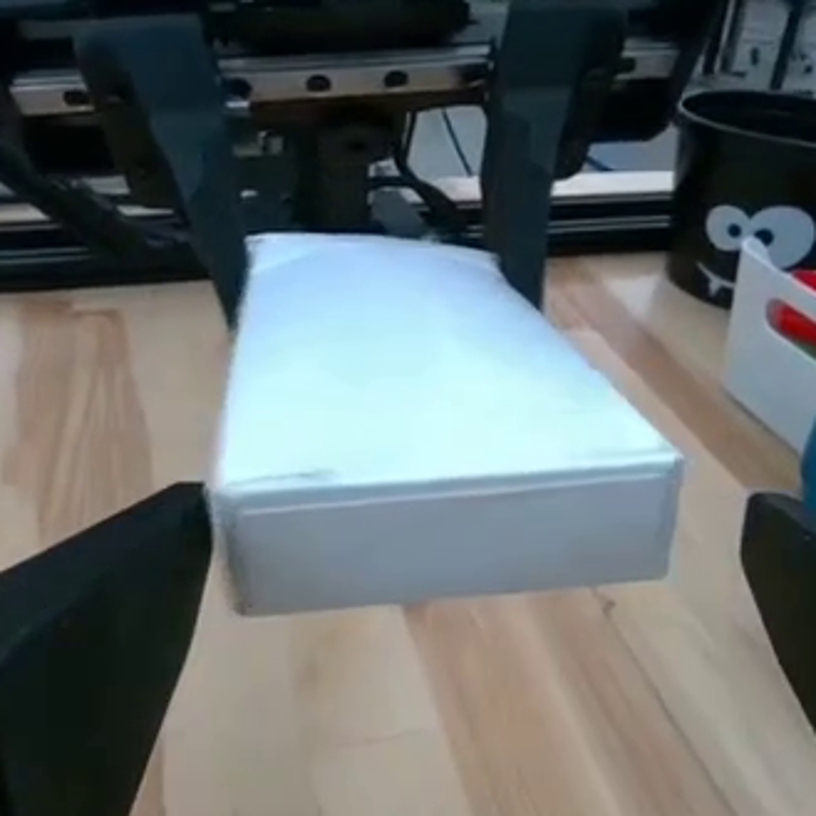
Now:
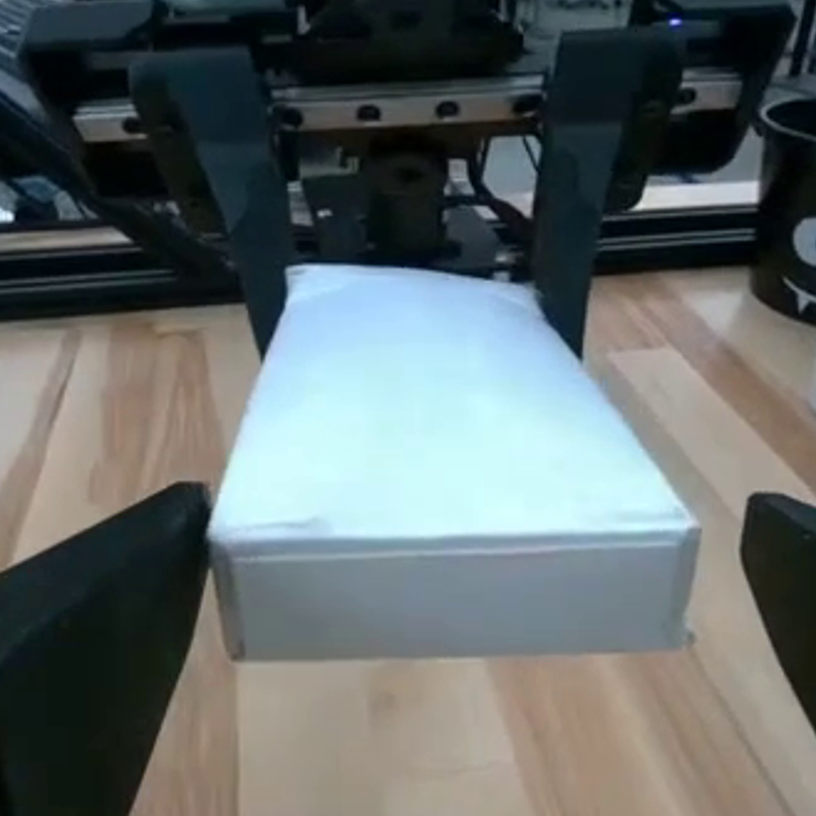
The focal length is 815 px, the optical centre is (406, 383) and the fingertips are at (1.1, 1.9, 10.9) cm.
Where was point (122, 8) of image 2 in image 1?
out of view
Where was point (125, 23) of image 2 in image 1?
out of view
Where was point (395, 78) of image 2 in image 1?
[342, 48]
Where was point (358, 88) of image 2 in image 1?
[305, 58]
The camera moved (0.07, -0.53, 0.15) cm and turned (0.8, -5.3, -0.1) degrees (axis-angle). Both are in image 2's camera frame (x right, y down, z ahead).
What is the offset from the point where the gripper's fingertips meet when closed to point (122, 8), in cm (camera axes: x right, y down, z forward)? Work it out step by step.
Same point in image 1: out of view, so can't triangulate
Depth by eye ~ 19.1 cm
Right of the camera = (x - centre x) * depth / focal length = (122 - 406) * 19.1 / 815 = -6.7 cm
Down from the camera = (y - centre y) * depth / focal length = (8 - 383) * 19.1 / 815 = -8.8 cm
From the fingertips = (right, down, depth) - fingertips = (-6.7, -8.8, 19.1) - (1.1, 1.9, 10.9) = (-7.8, -10.7, 8.2) cm
Between the fingers? no
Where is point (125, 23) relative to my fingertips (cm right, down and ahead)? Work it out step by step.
Same point in image 1: out of view, so can't triangulate
Depth by eye ~ 18.8 cm
Right of the camera ~ -6.6 cm
Down from the camera ~ -8.4 cm
From the fingertips = (right, down, depth) - fingertips = (-6.6, -8.4, 18.8) - (1.1, 1.9, 10.9) = (-7.7, -10.3, 7.9) cm
Between the fingers? no
